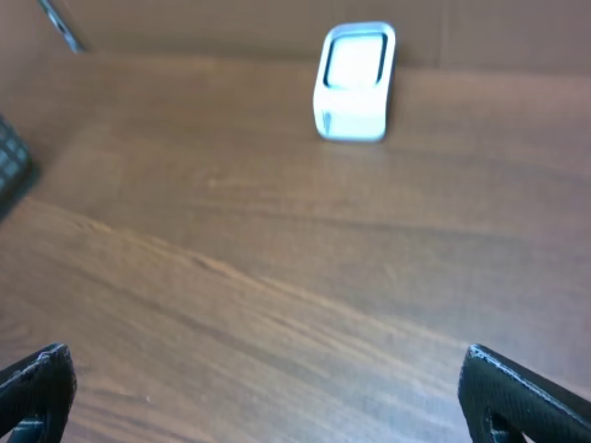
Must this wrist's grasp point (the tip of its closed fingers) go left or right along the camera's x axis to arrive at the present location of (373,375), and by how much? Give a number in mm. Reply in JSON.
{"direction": "right", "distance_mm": 76}

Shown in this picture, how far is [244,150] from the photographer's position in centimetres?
56.3

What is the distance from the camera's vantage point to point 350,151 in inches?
20.37

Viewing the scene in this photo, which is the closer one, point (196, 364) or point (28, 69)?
point (196, 364)

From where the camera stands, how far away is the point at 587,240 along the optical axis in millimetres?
390

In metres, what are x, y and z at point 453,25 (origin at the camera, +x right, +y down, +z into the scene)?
(0.202, -0.252, 0.525)

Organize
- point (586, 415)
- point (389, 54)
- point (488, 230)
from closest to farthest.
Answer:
point (586, 415)
point (488, 230)
point (389, 54)

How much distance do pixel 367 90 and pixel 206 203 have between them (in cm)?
24.5

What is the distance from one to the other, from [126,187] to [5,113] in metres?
0.462

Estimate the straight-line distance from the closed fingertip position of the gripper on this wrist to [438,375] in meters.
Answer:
0.301

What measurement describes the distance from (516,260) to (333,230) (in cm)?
18.0

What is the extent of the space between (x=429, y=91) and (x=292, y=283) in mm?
326

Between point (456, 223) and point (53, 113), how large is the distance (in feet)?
2.457

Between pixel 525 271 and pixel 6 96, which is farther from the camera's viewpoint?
pixel 6 96

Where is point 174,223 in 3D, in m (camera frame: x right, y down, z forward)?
(-0.159, 0.002, 0.513)

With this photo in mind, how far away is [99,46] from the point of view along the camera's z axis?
0.887 m

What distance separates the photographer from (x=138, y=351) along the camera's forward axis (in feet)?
1.374

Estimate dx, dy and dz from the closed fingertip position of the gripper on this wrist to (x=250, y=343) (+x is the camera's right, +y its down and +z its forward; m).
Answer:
(-0.038, 0.088, 0.304)

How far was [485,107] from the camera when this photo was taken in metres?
0.511

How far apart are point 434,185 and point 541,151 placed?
11.9 centimetres

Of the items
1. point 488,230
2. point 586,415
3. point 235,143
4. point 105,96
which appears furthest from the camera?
point 105,96

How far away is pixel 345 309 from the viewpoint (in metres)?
0.400

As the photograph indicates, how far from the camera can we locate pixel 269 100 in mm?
615

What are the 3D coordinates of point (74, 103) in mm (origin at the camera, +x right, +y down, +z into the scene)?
(-435, -232, 750)

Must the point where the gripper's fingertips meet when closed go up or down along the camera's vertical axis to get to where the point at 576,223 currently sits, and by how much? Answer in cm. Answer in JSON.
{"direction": "up", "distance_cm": 3.3}

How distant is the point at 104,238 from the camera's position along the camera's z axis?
20.68 inches

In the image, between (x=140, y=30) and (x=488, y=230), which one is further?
(x=140, y=30)
